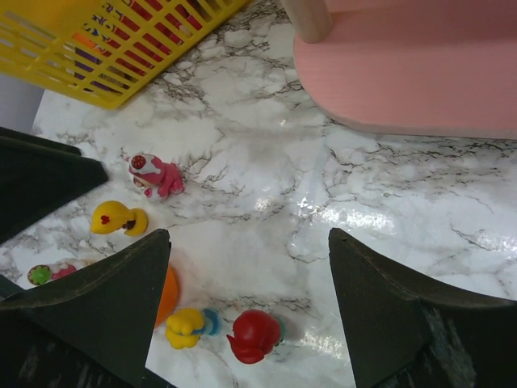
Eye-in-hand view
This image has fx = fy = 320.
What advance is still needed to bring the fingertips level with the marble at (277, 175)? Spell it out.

twelve centimetres

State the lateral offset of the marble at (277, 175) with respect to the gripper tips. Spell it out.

two centimetres to the right

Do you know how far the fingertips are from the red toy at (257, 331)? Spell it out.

eleven centimetres

